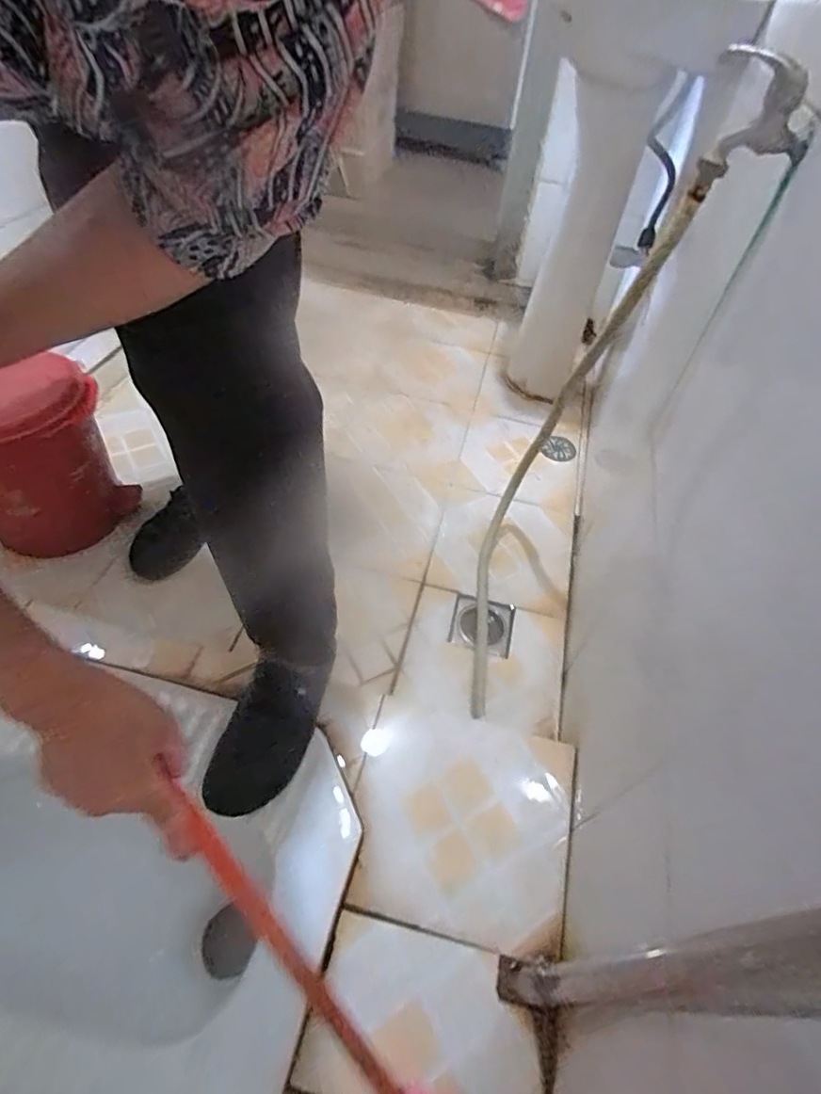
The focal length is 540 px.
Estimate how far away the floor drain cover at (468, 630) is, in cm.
90.2
